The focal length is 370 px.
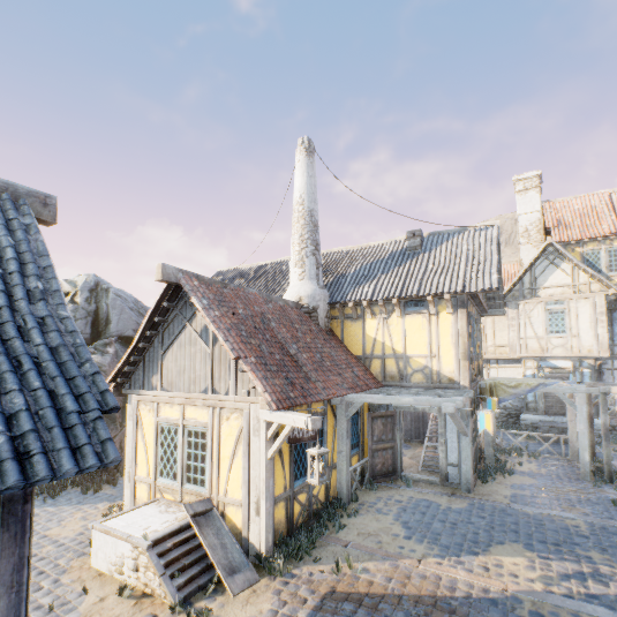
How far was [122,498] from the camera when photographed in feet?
32.2

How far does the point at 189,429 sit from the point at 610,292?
19732 millimetres

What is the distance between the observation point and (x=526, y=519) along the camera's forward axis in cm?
883

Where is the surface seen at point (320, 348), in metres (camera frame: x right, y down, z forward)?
(0.33, 1.28, 11.31)

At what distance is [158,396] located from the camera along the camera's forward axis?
842cm

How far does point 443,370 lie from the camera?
11.6 meters

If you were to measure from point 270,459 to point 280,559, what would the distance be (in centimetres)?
184

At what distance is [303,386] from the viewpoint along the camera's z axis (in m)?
8.27

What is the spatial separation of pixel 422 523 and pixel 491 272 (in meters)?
7.36

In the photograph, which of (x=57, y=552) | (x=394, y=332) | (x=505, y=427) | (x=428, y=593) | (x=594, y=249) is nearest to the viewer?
(x=428, y=593)

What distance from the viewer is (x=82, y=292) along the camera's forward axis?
1383 cm

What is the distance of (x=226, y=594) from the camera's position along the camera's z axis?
576 centimetres

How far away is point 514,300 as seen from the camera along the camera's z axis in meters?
20.6

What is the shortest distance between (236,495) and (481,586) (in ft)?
15.1

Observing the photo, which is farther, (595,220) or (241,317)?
(595,220)

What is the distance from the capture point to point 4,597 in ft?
9.75

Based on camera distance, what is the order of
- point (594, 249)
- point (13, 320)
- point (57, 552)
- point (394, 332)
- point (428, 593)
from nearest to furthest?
point (13, 320), point (428, 593), point (57, 552), point (394, 332), point (594, 249)

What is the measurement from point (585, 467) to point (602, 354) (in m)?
8.64

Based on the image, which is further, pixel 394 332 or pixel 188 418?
pixel 394 332

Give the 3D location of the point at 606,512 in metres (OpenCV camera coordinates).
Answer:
(7.50, 5.19, 9.31)

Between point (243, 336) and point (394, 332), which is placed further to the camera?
point (394, 332)

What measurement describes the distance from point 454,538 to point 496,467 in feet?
19.4

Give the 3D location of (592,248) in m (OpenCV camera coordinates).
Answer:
(14.25, -2.93, 19.36)
